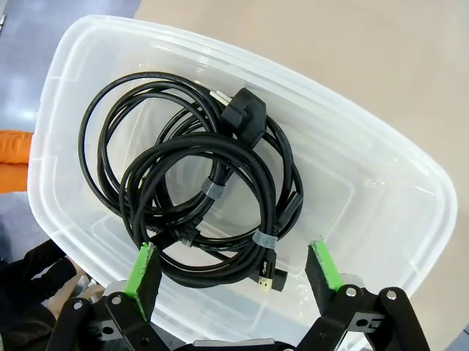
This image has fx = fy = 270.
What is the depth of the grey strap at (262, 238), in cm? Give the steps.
Actual size ≈ 2.0 cm
Edge pixels: (253, 235), (275, 244)
Size in pixels = sqrt((275 - 253)^2 + (244 - 235)^2) = 24 px
Depth = focal length * actual size / size in pixels = 270 * 2.0 / 24 = 22.5 cm
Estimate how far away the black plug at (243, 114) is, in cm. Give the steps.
Actual size ≈ 3.8 cm
Edge pixels: (229, 103), (265, 132)
Size in pixels = sqrt((265 - 229)^2 + (132 - 103)^2) = 46 px
Depth = focal length * actual size / size in pixels = 270 * 3.8 / 46 = 22.3 cm
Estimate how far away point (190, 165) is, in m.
0.271
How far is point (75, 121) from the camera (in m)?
0.230
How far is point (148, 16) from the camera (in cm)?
26.4
